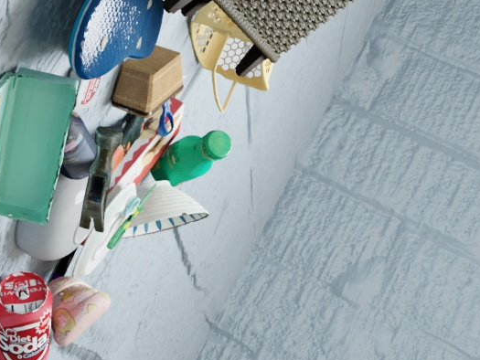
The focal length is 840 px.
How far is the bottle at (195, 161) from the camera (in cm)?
134.1
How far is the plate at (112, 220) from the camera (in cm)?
118.1
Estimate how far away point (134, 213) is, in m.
1.193
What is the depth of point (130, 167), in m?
1.241
